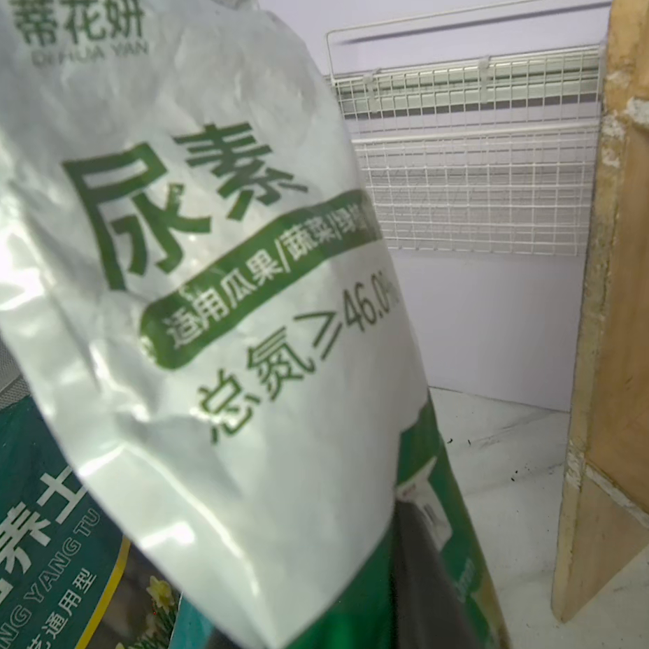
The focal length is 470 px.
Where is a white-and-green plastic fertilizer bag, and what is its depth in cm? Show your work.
Pixel: (112, 120)
Endpoints: (19, 364), (357, 172)
Span in the image = sqrt((357 - 19)**2 + (364 - 172)**2) = 389 px
Real span ~ 6.3 cm
Distance from the camera = focal length * real span / span in the image = 470 * 6.3 / 389 = 7.6 cm
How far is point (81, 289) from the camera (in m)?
0.06
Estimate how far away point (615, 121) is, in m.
0.19
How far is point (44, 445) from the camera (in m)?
0.35
